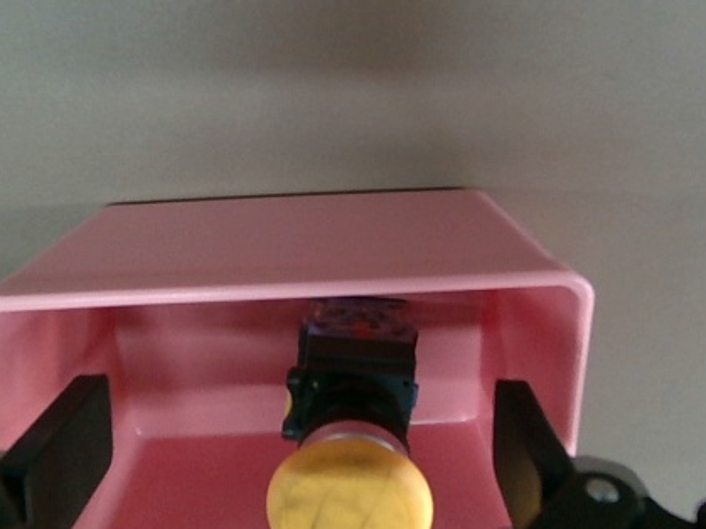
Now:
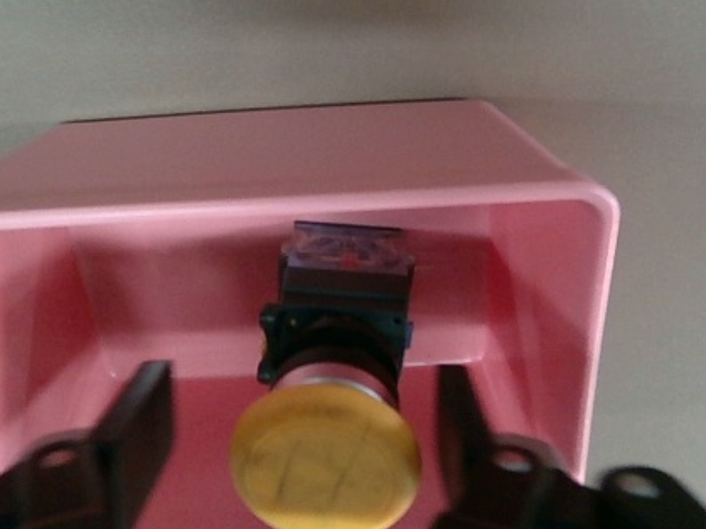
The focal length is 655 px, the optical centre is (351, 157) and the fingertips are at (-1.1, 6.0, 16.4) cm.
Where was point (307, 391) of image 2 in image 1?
[334, 445]
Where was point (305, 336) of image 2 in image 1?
[327, 397]
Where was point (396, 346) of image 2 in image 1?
[405, 406]
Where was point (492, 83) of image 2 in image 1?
[485, 174]
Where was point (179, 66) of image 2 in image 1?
[206, 152]
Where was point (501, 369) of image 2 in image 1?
[493, 427]
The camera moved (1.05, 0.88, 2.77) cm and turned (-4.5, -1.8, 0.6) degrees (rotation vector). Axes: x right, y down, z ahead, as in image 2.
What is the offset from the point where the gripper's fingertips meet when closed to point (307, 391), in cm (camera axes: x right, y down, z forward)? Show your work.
In image 1: (334, 445)
Lens distortion: small
Without the rotation = (334, 445) rotated by (4.5, 1.8, -0.6) degrees = (357, 386)
Disparity in x = 357 - 307 = 50 px
Pixels from centre = 357 - 351 = 6 px
Depth = (focal length * move right - pixels from centre * move ahead) / disparity = (655 * 1.05 - 6 * 2.77) / 50 = (687.75 - 16.62) / 50 = 671.13 / 50 = 13.4 cm
Right of the camera = (x - centre x) * depth / focal length = (307 - 351) * 13.4 / 655 = -0.9 cm
Down from the camera = (y - centre y) * depth / focal length = (391 - 157) * 13.4 / 655 = 4.8 cm
From the fingertips = (right, down, depth) - fingertips = (-0.9, 4.8, 13.4) - (-1.1, 6.0, 16.4) = (0.2, -1.2, -3.0) cm
Between the fingers? maybe
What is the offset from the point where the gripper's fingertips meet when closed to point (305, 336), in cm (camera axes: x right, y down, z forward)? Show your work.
In image 1: (327, 397)
Lens distortion: small
Without the rotation = (327, 397) rotated by (4.5, 1.8, -0.6) degrees = (350, 340)
Disparity in x = 350 - 305 = 45 px
Pixels from centre = 350 - 351 = -1 px
Depth = (focal length * move right - pixels from centre * move ahead) / disparity = (655 * 1.05 - (-1) * 2.77) / 45 = (687.75 - (-2.77)) / 45 = 690.52 / 45 = 15.3 cm
Right of the camera = (x - centre x) * depth / focal length = (305 - 351) * 15.3 / 655 = -1.1 cm
Down from the camera = (y - centre y) * depth / focal length = (336 - 157) * 15.3 / 655 = 4.2 cm
From the fingertips = (right, down, depth) - fingertips = (-1.1, 4.2, 15.3) - (-1.1, 6.0, 16.4) = (0.0, -1.8, -1.1) cm
Between the fingers? no
